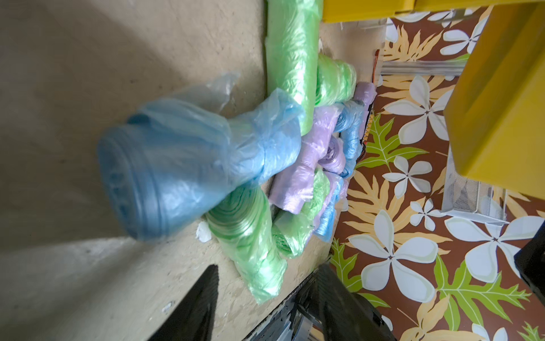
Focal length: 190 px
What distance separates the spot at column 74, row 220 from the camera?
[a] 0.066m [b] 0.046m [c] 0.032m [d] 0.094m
a
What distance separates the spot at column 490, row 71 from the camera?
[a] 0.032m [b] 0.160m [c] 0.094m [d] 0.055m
b
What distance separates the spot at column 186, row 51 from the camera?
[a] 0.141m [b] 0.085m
b
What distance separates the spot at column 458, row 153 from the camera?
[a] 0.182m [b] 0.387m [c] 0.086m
a
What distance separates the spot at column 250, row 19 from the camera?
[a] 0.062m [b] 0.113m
b
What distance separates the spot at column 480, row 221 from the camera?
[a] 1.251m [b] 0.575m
b
